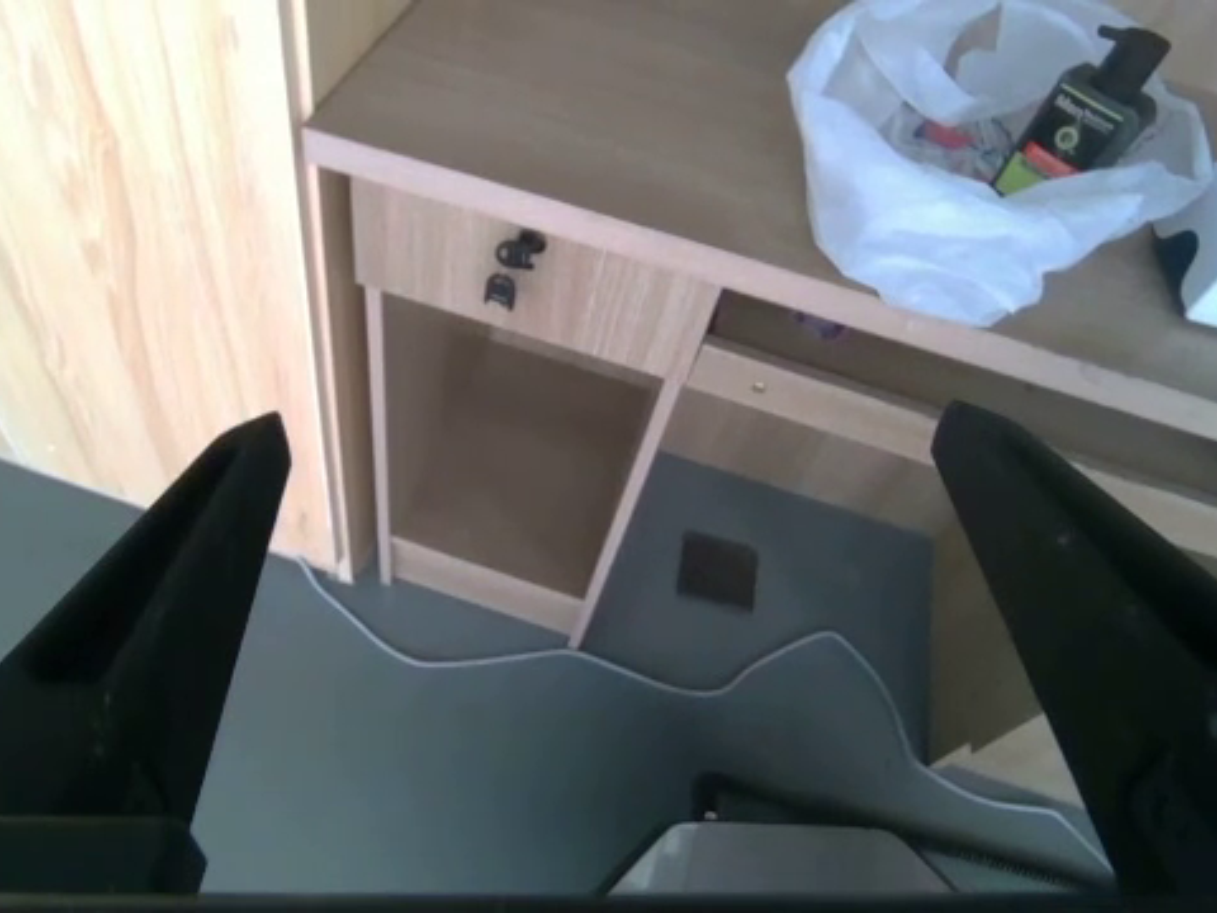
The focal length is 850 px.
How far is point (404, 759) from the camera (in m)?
1.031
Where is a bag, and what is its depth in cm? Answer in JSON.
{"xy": [949, 244], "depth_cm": 54.3}
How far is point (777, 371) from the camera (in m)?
0.670
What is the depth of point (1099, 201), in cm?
54.1
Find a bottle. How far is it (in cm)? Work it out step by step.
Pixel: (1096, 112)
Endpoints: (1052, 92), (1123, 149)
Size in the image = √((1123 − 1052)² + (149 − 92)²) = 91 px
Real size ≈ 6.4 cm
Distance = focal length × real size ÷ size in the image = 850 × 6.4 ÷ 91 = 59.8 cm
